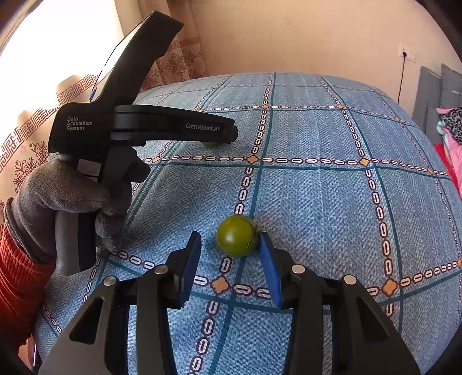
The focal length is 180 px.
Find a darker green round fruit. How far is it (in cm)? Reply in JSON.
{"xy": [238, 232], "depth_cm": 11.2}
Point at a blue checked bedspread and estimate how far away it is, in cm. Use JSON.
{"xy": [332, 170], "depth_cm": 15.7}
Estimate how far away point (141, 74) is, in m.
0.086
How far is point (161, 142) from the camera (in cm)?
25.5
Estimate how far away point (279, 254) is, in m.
0.090
